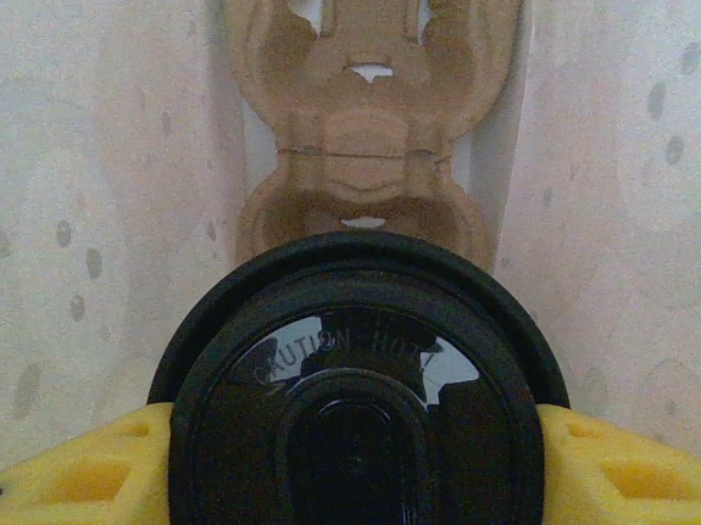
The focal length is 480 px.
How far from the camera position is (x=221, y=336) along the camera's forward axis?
85mm

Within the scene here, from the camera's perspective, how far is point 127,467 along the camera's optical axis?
7.1 centimetres

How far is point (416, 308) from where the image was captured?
0.08m

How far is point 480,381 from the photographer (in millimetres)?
85

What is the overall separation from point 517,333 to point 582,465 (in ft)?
0.12

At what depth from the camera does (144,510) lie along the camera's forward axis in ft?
0.20

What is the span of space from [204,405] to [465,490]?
1.90 inches

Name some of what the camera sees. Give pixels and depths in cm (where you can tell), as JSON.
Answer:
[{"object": "brown moulded-pulp cup carrier", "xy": [365, 149]}, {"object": "takeout coffee", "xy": [356, 417], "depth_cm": 8.5}, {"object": "pale inner walls", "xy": [90, 210]}]

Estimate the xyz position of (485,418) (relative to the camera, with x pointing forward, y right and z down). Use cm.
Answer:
(8.5, 2.4, 2.8)

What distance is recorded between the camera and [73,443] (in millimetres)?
78

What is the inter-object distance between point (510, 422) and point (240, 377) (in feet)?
0.16

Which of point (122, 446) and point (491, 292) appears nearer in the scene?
point (122, 446)

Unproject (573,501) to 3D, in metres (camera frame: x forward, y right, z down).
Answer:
(0.063, 0.030, 0.032)

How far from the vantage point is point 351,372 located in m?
0.09

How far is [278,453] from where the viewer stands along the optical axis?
84mm

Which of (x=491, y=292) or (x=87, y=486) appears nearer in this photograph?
(x=87, y=486)
